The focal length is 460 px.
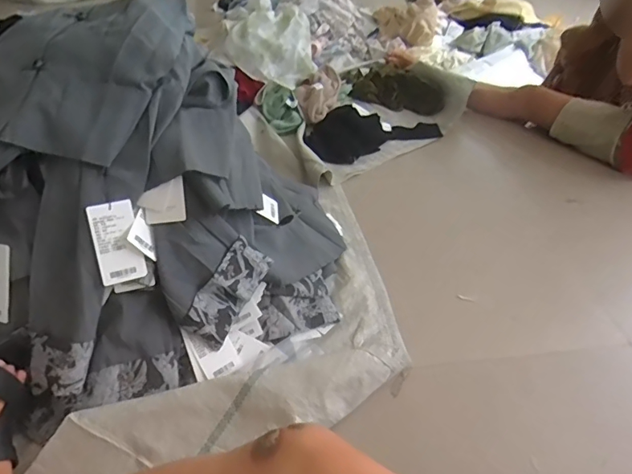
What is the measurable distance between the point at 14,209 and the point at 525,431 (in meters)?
0.864

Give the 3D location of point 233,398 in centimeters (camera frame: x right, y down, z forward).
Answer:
(-12.9, 25.2, 71.2)

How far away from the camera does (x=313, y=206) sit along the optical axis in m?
1.060

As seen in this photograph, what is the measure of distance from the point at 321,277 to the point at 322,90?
2.339ft

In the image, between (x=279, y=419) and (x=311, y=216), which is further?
(x=311, y=216)

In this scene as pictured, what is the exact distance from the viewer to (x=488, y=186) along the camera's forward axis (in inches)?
49.56

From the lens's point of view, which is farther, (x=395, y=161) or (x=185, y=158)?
(x=395, y=161)

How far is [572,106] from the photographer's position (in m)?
1.337

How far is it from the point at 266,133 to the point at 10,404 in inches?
35.44

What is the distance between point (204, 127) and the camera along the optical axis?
751mm

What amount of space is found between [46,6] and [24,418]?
2.136 meters

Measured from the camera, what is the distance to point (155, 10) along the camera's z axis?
29.04 inches

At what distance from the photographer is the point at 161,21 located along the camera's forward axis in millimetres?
735

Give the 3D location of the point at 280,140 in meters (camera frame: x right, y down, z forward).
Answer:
(-0.099, -0.269, 1.284)

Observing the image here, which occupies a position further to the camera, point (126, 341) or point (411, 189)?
point (411, 189)

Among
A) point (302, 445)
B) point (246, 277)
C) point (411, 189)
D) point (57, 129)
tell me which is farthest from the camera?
point (411, 189)

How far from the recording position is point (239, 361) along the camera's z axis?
78.6cm

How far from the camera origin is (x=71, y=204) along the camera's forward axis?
683 mm

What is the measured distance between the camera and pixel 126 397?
28.01 inches

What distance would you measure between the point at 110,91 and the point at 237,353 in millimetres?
466

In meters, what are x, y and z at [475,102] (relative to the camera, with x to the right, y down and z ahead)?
(0.536, -0.453, 1.541)

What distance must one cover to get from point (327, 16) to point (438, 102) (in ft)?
2.046

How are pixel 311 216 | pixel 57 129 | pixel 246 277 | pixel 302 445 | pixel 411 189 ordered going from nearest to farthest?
pixel 302 445 → pixel 57 129 → pixel 246 277 → pixel 311 216 → pixel 411 189
